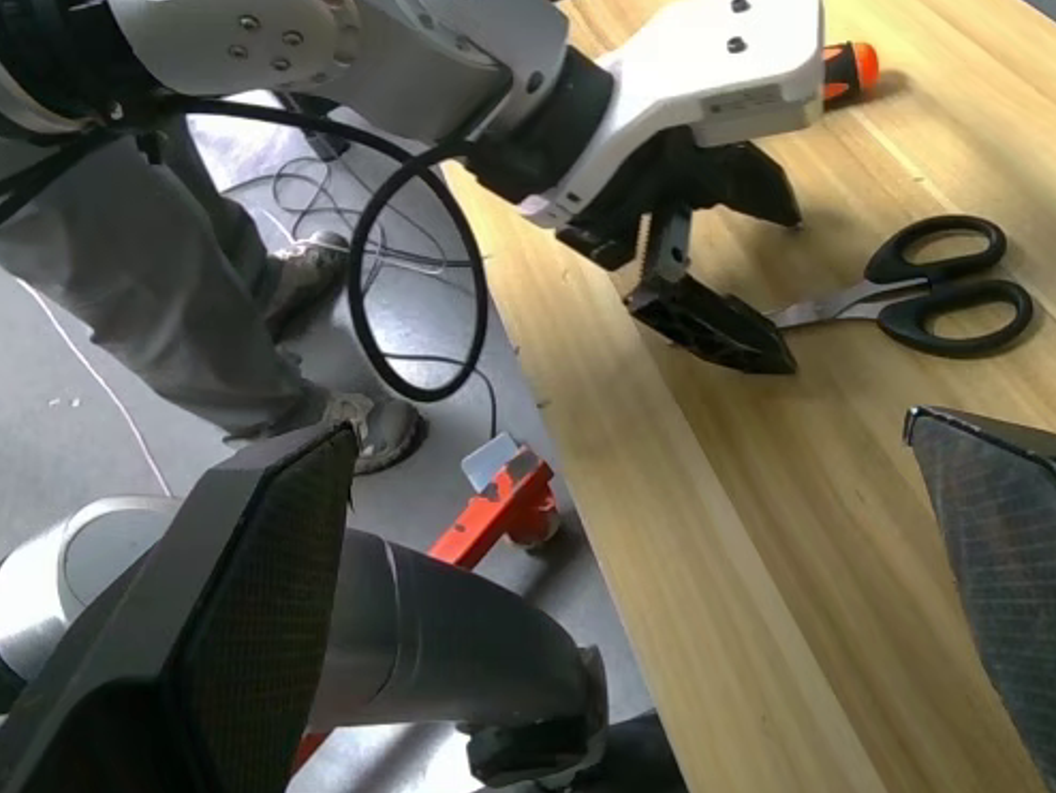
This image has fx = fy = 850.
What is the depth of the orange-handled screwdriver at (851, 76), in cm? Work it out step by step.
Real size ≈ 2.5 cm
Edge pixels: (851, 43), (851, 99)
Size in pixels = 99 − 43 = 56 px
Distance = focal length × real size / size in pixels = 850 × 2.5 / 56 = 37.9 cm
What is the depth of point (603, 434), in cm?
34.4
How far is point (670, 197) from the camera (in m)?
0.296
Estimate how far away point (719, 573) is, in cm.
29.6
